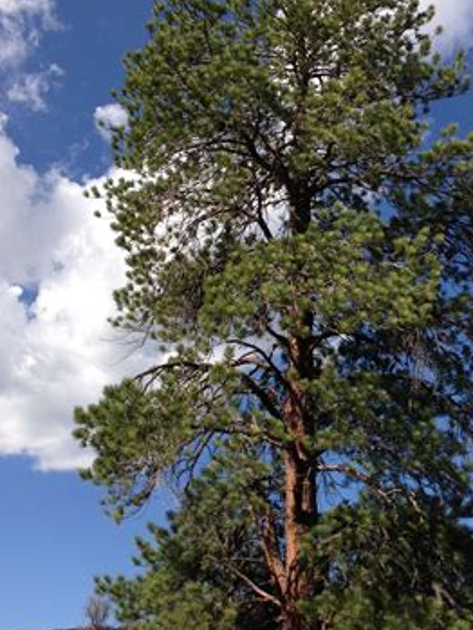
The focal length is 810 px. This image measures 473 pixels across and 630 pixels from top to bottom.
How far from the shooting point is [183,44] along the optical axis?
13.4 metres

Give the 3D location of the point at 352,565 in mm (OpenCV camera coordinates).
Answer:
(1650, 3561, 11298)

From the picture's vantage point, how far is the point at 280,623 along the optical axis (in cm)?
1276

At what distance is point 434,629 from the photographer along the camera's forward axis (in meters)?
10.5

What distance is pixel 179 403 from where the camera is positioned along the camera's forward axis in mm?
12083

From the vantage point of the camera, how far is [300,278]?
39.4ft

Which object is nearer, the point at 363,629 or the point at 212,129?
the point at 363,629

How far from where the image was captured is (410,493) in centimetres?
1173

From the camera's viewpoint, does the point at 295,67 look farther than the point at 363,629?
Yes

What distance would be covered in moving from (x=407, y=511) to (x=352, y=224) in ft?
14.2

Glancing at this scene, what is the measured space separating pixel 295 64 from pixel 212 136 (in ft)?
6.35

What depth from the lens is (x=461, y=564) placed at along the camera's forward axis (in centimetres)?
1171

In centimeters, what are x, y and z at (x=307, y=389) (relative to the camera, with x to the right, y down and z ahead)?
(102, 106, 1150)

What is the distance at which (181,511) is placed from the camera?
12553mm

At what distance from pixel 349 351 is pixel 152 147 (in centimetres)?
470

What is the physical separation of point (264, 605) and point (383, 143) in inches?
304

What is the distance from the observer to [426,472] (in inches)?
443

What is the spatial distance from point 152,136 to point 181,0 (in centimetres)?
239

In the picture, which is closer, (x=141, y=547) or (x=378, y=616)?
(x=378, y=616)

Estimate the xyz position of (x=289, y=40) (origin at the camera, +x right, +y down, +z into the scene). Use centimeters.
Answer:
(90, -458, 1365)

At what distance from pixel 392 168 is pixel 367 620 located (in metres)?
6.99
